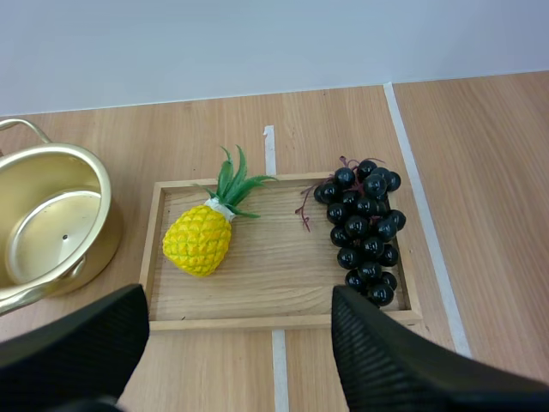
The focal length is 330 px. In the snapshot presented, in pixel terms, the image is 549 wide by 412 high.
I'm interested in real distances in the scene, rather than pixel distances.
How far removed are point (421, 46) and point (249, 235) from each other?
1.017 ft

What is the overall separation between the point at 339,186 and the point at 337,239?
0.187 feet

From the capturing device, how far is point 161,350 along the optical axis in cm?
31.4

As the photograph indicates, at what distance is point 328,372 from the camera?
0.969ft

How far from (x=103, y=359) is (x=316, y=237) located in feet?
0.897

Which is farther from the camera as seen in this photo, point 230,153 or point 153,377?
point 230,153

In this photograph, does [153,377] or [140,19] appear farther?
[140,19]

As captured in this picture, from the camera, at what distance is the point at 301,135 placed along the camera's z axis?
0.421 meters

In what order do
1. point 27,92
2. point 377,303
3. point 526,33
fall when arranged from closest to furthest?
point 377,303 → point 526,33 → point 27,92

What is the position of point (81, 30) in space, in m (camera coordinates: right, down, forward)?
(-0.218, -0.198, 0.365)

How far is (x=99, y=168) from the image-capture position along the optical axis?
33.0cm

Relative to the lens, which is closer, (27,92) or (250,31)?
(250,31)

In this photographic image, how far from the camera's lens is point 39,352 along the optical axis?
66 mm

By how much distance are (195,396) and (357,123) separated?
351 millimetres

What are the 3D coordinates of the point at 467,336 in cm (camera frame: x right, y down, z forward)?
(17.3, 11.6, 30.0)

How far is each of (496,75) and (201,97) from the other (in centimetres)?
40.2

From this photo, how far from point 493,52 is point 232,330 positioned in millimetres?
455

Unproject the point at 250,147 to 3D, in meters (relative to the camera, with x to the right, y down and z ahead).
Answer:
(-0.036, -0.078, 0.418)

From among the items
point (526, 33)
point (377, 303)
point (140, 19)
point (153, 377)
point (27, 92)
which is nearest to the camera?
point (377, 303)

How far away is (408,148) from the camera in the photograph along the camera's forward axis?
40.0cm

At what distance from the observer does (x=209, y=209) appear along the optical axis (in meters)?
0.310

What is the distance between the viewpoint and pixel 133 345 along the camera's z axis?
10.5 centimetres

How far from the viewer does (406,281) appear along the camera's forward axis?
0.998 feet
